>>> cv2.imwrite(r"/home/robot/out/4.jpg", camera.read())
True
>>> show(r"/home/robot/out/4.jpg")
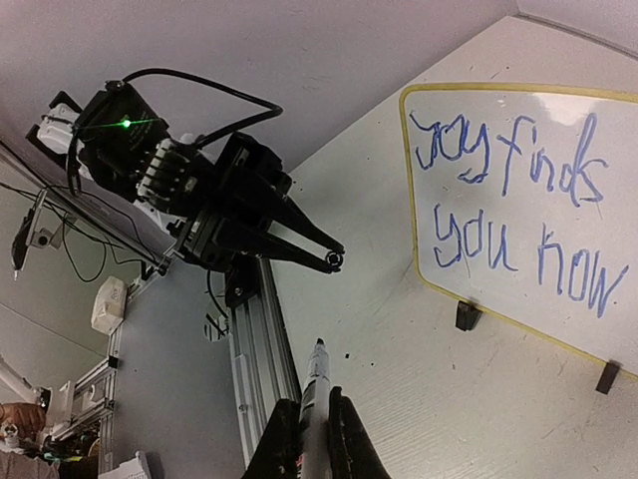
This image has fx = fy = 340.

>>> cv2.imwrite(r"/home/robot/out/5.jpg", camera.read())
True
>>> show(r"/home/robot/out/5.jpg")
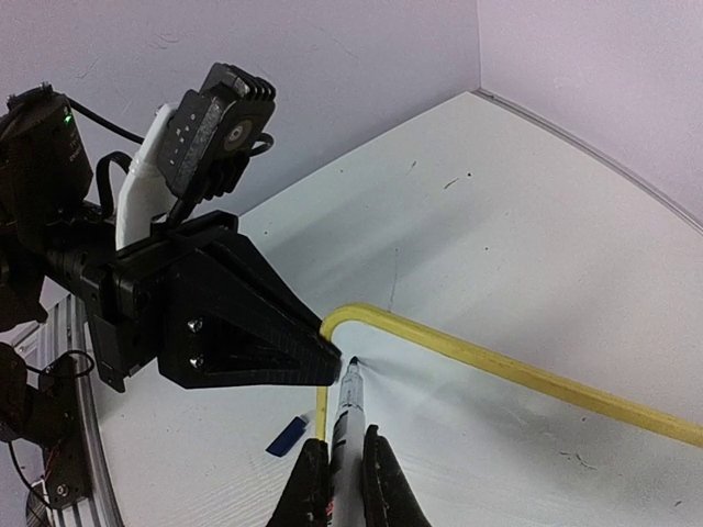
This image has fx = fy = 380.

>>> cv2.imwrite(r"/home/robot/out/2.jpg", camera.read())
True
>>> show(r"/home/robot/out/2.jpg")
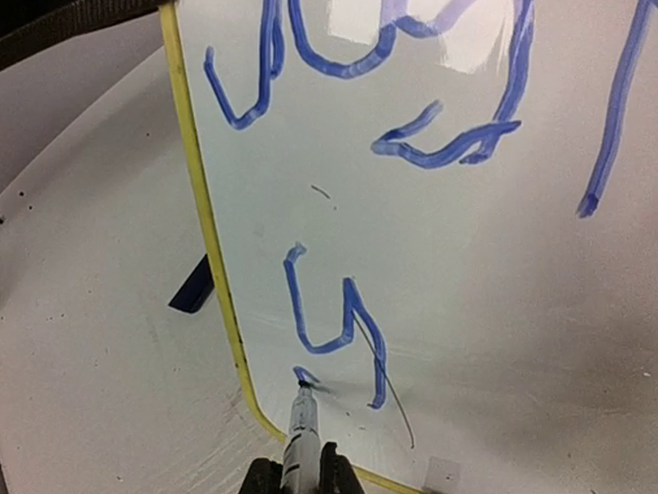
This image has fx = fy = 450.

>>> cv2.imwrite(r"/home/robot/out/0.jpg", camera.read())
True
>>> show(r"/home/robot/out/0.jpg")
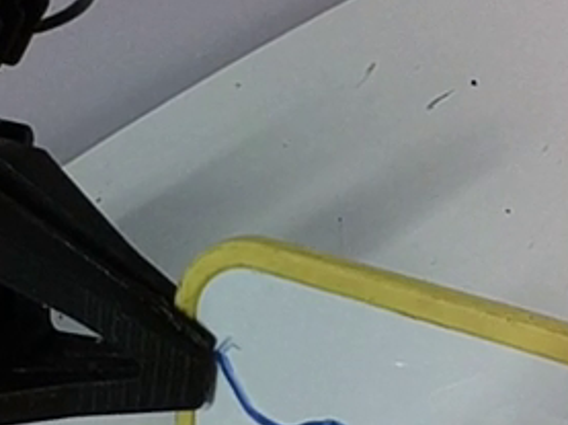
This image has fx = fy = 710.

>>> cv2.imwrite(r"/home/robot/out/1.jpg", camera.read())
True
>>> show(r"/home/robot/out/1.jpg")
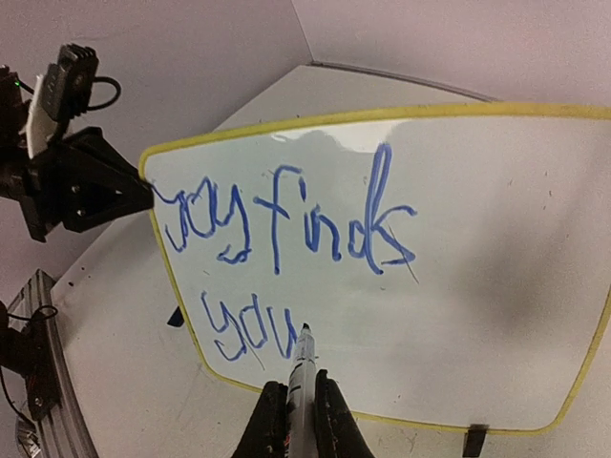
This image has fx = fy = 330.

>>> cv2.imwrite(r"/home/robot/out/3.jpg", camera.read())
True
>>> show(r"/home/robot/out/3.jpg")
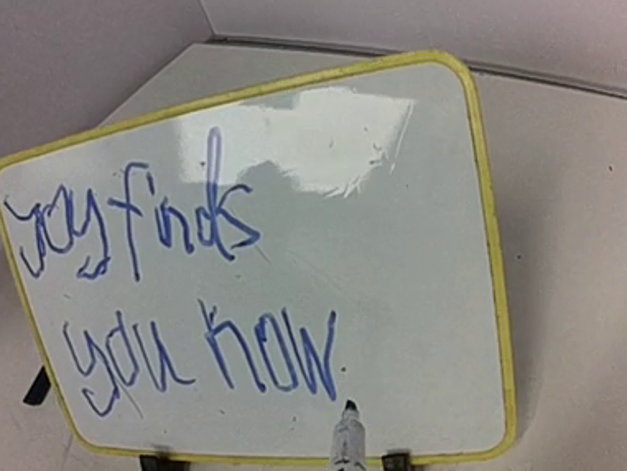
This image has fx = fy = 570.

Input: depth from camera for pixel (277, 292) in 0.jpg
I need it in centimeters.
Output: 14.1 centimeters
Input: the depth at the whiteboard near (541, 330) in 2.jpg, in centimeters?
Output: 9.6 centimeters
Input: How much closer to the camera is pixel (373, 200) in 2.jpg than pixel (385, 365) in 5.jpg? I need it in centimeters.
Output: 4.2 centimeters
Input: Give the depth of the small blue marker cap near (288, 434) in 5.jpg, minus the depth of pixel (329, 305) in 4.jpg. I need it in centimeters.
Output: -16.1 centimeters
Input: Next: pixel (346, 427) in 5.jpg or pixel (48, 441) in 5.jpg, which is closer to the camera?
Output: pixel (346, 427) in 5.jpg
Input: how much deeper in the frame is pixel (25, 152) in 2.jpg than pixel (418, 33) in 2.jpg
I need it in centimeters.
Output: 34.2 centimeters
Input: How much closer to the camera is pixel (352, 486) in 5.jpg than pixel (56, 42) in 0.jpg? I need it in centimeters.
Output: 40.7 centimeters
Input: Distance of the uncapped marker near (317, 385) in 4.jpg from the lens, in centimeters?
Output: 11.0 centimeters
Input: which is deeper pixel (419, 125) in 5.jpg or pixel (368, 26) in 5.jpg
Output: pixel (419, 125) in 5.jpg
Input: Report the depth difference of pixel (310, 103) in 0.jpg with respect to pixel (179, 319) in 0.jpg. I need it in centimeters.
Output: 33.5 centimeters
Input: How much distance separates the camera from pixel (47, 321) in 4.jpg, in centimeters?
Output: 135.7 centimeters
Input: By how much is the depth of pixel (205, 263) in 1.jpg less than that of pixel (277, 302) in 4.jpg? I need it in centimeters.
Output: 30.2 centimeters
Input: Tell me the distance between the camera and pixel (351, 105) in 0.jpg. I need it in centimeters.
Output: 47.9 centimeters
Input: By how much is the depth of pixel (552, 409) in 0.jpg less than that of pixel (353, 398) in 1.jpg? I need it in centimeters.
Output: 10.3 centimeters
